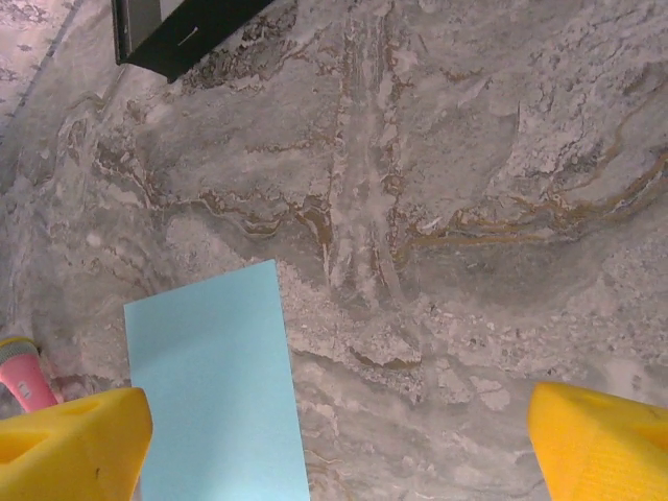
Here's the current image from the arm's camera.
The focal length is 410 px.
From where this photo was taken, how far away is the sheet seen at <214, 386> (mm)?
Roughly 281 millimeters from the viewpoint.

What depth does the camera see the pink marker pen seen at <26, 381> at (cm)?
It's 44.3 centimeters away.

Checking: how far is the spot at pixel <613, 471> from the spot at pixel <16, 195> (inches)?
Somewhere around 27.8 inches.

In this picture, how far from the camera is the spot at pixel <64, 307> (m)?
Close to 0.450 meters.

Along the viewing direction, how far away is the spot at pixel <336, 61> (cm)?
Estimated at 22.0 centimeters.

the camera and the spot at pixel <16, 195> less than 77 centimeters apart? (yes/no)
Yes

